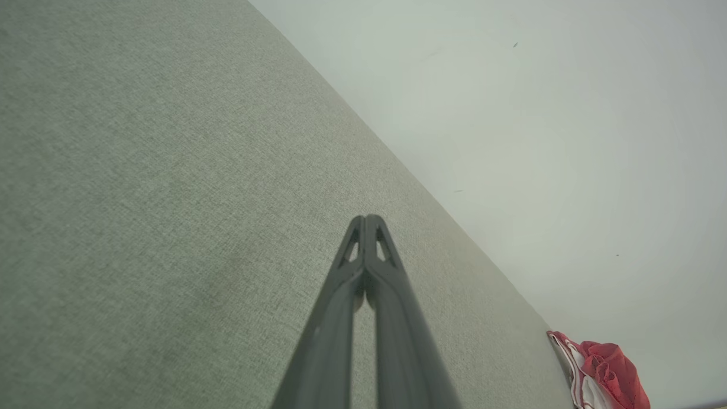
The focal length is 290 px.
Question: distance camera the surface at (585, 254)
Answer: 70.2 centimetres

Question: distance camera the surface at (135, 232)
Answer: 13.6 centimetres

Question: distance camera the surface at (308, 56)
Answer: 57.3 centimetres

Question: distance camera the surface at (594, 305)
Answer: 77.8 centimetres

Question: distance camera the surface at (587, 387)
Answer: 45.4 centimetres

Question: distance camera the surface at (637, 192)
Answer: 60.4 centimetres

